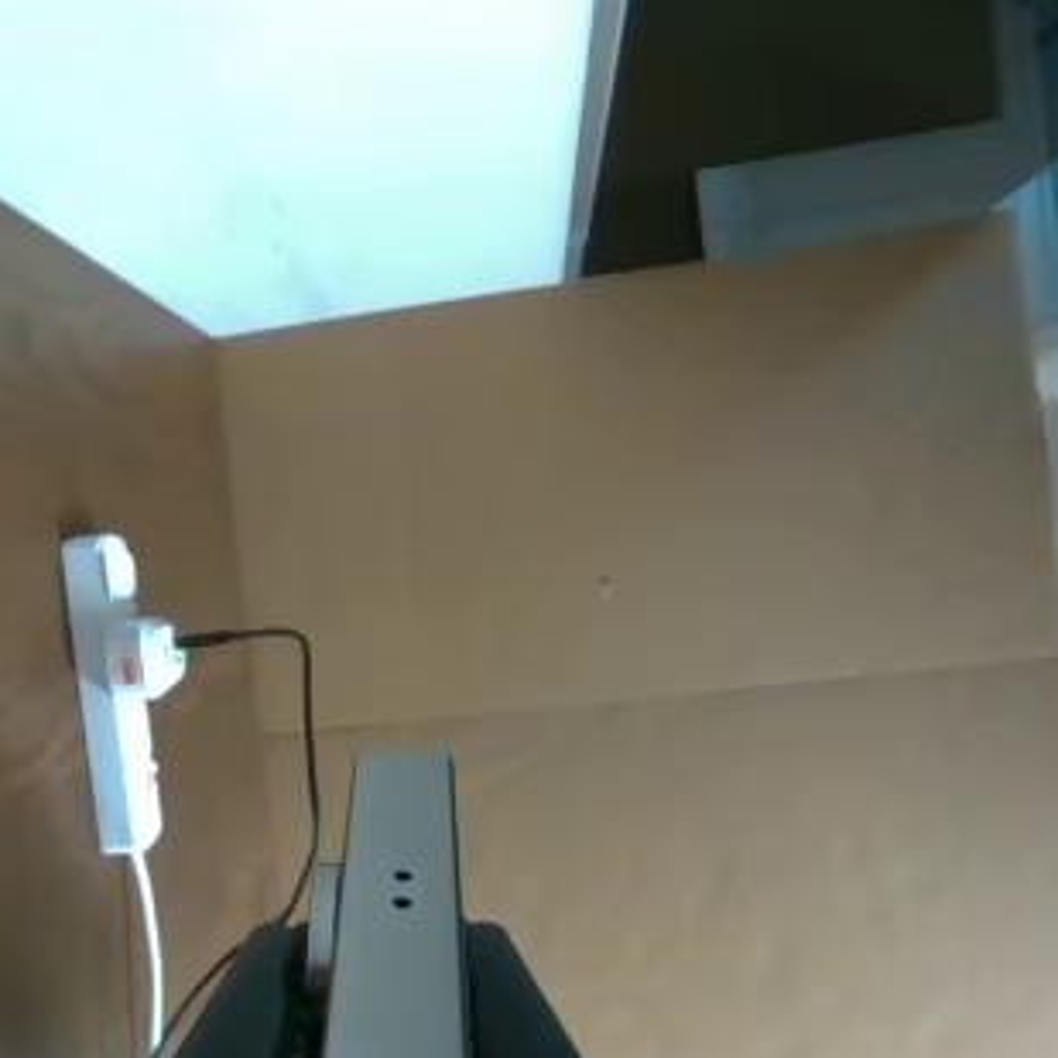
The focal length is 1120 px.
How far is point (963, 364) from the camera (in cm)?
100.8
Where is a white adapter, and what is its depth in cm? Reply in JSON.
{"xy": [124, 652], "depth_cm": 69.2}
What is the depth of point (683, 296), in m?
1.05
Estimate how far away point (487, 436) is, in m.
1.09
